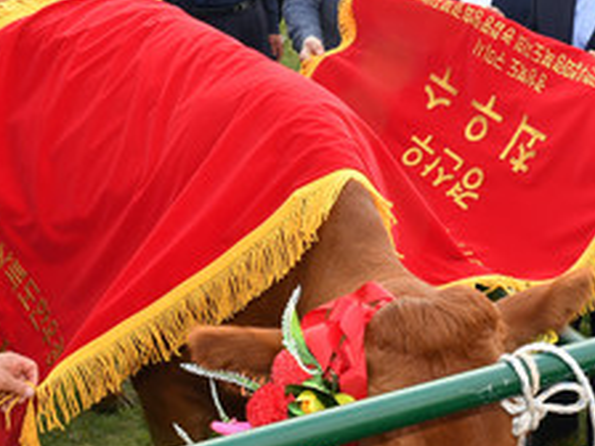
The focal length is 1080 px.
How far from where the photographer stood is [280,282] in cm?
290

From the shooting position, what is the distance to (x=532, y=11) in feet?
13.3

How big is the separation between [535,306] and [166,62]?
5.49 ft

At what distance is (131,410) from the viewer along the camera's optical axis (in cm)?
477

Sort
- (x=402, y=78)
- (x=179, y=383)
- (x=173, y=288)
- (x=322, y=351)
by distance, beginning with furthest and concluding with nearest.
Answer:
(x=402, y=78) → (x=179, y=383) → (x=173, y=288) → (x=322, y=351)

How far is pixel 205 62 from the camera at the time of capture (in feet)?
11.3

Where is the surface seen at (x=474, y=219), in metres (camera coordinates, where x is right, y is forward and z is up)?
(0.57, 3.48, 0.01)

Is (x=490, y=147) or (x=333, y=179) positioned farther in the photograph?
(x=490, y=147)

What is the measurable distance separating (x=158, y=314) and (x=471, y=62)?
1570 millimetres

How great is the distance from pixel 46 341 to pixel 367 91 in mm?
1414

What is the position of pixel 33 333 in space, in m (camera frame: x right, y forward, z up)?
(-0.85, 3.47, -0.36)

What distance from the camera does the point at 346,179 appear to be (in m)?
2.72

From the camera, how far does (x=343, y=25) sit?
3989mm

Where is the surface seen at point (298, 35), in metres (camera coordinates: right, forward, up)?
(0.01, 4.99, 0.86)

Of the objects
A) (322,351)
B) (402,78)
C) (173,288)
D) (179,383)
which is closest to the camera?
(322,351)

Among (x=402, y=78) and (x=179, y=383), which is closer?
(x=179, y=383)

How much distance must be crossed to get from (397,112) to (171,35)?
83 centimetres

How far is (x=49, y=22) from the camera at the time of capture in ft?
13.5

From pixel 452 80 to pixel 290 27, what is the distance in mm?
1632

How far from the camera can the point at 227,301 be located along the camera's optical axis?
105 inches

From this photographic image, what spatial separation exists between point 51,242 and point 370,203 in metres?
1.20

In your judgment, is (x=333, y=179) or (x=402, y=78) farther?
(x=402, y=78)

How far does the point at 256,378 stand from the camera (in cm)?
223
